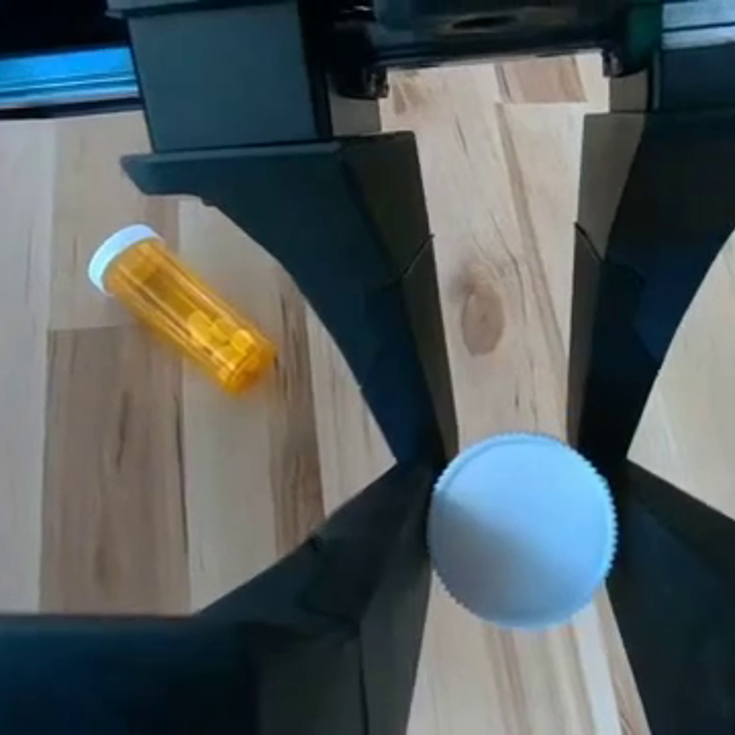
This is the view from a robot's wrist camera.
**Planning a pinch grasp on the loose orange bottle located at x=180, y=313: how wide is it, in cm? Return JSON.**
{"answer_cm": 2.4}

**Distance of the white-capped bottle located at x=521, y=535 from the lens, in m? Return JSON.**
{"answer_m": 0.089}

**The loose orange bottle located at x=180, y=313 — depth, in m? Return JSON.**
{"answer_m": 0.221}

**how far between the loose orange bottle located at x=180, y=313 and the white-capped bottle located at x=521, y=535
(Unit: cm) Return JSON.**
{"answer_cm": 17.3}

